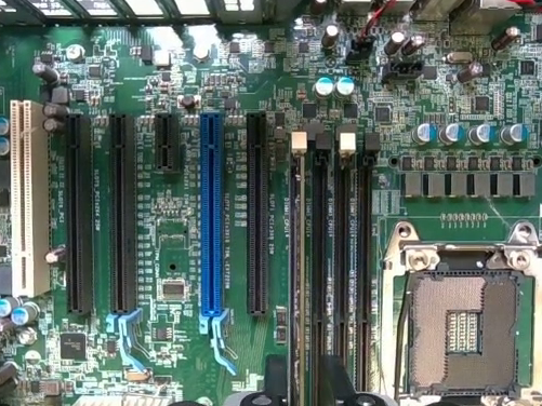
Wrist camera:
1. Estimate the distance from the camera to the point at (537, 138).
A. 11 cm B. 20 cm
B
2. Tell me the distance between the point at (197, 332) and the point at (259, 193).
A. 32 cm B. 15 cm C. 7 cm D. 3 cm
C
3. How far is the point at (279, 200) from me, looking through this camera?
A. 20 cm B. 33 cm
A
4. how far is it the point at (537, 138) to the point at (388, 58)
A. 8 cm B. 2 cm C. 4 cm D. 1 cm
A
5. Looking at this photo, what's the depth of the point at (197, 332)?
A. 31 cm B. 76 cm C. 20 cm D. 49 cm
C
